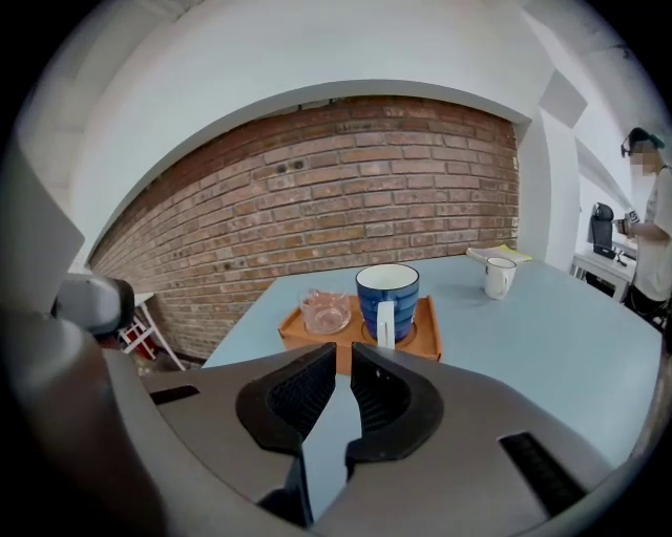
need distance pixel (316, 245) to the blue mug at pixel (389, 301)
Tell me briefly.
The distance is about 0.519 metres.
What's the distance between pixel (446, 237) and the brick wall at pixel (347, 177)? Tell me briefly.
I get 0.483 metres.
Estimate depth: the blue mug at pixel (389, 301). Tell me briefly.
It's about 0.159 metres away.
